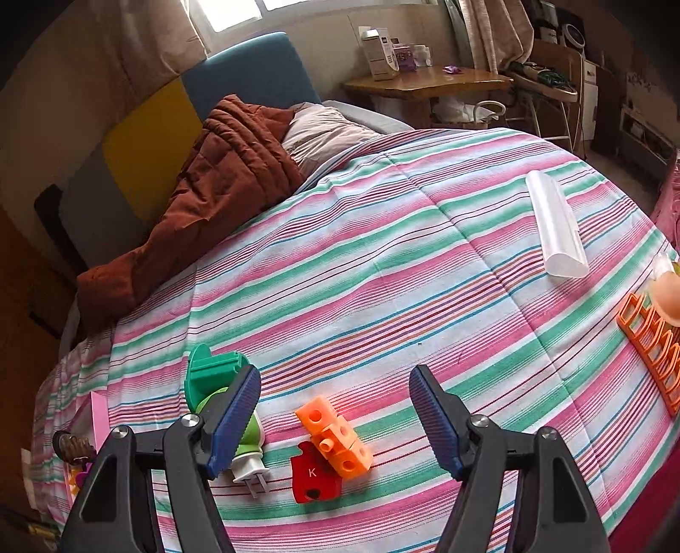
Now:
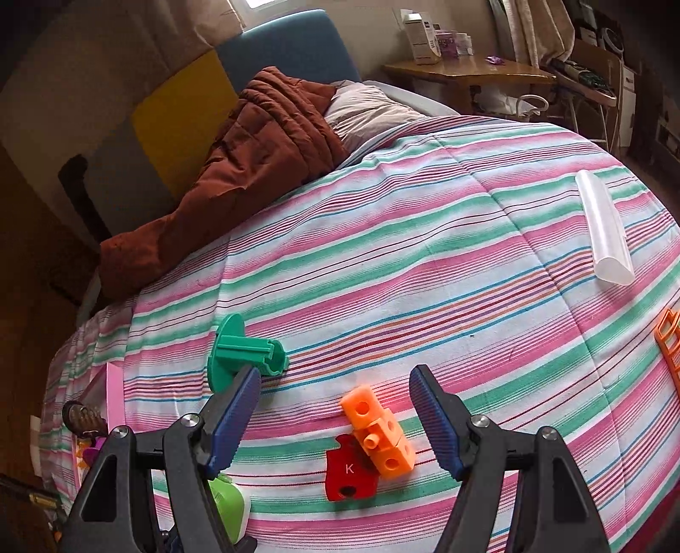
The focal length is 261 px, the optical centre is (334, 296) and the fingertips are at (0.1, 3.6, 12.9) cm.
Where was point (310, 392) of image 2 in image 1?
[274, 406]
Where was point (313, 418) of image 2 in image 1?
[278, 429]
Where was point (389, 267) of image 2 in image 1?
[340, 286]
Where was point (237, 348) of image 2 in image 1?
[211, 366]
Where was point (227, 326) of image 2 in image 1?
[197, 352]
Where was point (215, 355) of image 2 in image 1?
[189, 378]
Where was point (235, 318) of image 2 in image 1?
[204, 344]
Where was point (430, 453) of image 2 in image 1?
[387, 455]
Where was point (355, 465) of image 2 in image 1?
[316, 469]
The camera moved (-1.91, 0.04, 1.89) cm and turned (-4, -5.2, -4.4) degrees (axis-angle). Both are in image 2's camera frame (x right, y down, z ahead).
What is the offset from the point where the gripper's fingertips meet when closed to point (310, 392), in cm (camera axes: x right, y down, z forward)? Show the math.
Same point in image 1: (274, 406)
Lens distortion: too large to triangulate
Estimated depth ≈ 18.8 cm
Right of the camera ≈ -1.8 cm
Down from the camera ≈ 7.2 cm
Offset = (right, down, depth) - fingertips = (-1.8, 7.2, 18.8) - (0.1, 3.6, 12.9) = (-1.9, 3.6, 5.9) cm
If I closed now, would that point be between the fingertips? no
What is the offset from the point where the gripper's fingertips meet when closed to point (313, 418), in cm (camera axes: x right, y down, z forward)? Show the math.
Same point in image 1: (278, 429)
Lens distortion: too large to triangulate
Estimated depth ≈ 17.5 cm
Right of the camera ≈ -1.5 cm
Down from the camera ≈ 8.8 cm
Offset = (right, down, depth) - fingertips = (-1.5, 8.8, 17.5) - (0.1, 3.6, 12.9) = (-1.6, 5.2, 4.6) cm
If I closed now, would that point be between the fingertips? no
